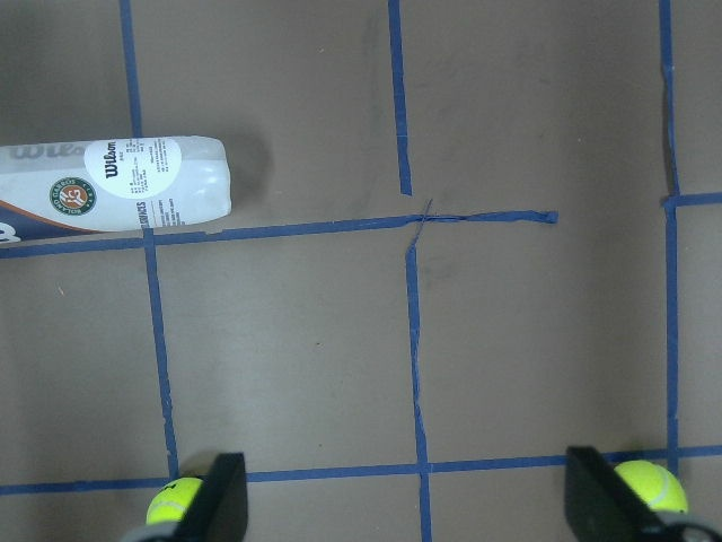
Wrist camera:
Looking through the camera, the surface at (x=586, y=233) is about 48.0 cm away.
From where the picture was taken, the surface at (x=344, y=38) is about 46.8 cm away.
The camera's distance to the surface at (x=531, y=461) comes out to 50.3 cm.
The surface at (x=89, y=418) lies at roughly 51.2 cm from the camera.
The camera's distance to the surface at (x=90, y=159) comes out to 42.4 cm.
